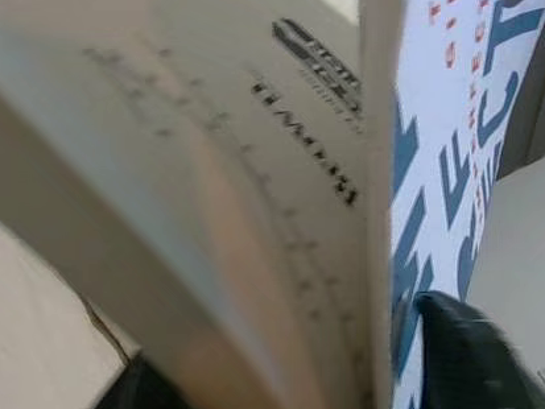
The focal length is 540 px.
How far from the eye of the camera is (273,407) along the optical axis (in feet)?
0.233

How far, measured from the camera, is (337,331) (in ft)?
0.272

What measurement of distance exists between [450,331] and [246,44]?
0.280 ft

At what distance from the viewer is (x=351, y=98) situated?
142mm

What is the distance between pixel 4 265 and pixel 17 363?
3.71 inches

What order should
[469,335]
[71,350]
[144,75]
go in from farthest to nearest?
1. [71,350]
2. [144,75]
3. [469,335]

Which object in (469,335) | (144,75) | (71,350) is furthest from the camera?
(71,350)

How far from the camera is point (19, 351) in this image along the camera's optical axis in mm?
424

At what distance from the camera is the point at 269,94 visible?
0.123m

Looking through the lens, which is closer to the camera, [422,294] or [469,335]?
[469,335]

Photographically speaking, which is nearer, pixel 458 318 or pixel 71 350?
pixel 458 318

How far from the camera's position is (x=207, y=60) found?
119 mm

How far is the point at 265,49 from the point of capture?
0.137m

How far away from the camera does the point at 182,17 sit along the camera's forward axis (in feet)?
0.413

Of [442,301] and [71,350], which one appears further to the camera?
[71,350]

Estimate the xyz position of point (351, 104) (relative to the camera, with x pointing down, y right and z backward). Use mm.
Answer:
(-25, 20, -139)

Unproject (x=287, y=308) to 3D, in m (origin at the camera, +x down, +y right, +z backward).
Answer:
(0.015, 0.002, -0.080)

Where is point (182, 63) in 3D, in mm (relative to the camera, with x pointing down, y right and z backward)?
(-29, -19, -112)

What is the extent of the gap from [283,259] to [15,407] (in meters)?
0.376

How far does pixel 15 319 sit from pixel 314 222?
41.5 centimetres

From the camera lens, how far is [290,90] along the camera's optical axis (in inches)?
5.10

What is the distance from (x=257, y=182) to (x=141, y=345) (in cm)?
3.9

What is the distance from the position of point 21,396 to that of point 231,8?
0.367m
